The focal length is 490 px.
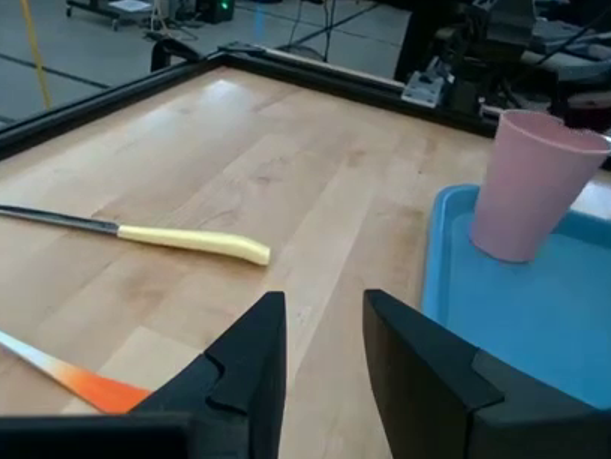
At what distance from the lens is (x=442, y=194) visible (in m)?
0.460

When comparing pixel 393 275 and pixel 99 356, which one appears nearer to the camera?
pixel 99 356

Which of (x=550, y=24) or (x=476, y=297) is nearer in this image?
(x=476, y=297)

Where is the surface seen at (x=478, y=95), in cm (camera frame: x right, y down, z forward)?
(24.1, -18.8, 69.0)

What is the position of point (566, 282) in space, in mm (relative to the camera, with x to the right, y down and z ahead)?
(215, 44, 413)

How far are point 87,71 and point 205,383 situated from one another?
3145 millimetres

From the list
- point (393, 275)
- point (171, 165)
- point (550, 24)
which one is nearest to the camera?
point (393, 275)

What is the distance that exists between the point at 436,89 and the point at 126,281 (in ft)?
1.957

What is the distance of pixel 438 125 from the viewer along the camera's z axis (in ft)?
2.310

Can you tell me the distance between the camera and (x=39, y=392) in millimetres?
231

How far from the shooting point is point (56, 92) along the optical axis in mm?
2479

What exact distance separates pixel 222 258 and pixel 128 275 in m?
0.068

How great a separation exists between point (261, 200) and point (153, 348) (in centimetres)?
19.3

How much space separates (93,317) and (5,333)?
47 millimetres

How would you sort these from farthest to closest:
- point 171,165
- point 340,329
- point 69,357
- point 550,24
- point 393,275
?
1. point 550,24
2. point 171,165
3. point 393,275
4. point 340,329
5. point 69,357

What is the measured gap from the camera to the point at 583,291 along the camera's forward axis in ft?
1.326

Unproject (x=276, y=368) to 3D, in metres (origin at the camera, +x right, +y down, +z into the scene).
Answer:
(-0.005, 0.023, 0.080)

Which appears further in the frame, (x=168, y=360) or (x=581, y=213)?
(x=581, y=213)

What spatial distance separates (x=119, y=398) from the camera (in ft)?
0.774

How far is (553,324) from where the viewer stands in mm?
360

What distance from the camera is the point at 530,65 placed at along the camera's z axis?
0.968 meters

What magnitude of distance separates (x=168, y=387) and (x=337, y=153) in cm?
50.3

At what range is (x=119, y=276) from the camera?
1.022 ft
